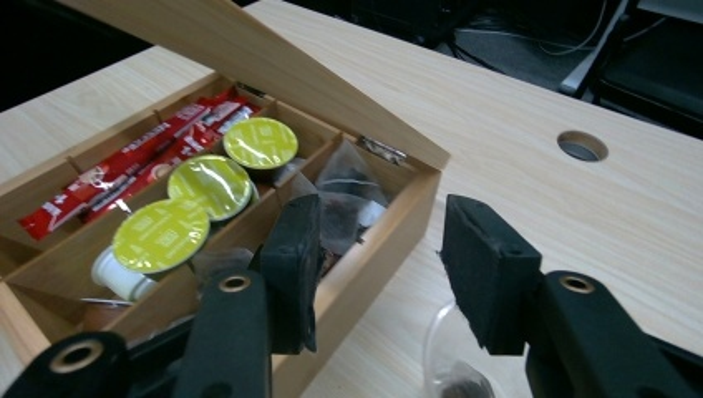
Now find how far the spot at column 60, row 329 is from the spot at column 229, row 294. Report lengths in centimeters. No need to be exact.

roughly 21 cm

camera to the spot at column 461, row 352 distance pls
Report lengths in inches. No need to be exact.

The depth is 9 in.

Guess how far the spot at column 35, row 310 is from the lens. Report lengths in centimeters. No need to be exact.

It's about 19 cm away.

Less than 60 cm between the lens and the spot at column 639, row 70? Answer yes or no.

No.

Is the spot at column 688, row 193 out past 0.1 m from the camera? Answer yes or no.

Yes.

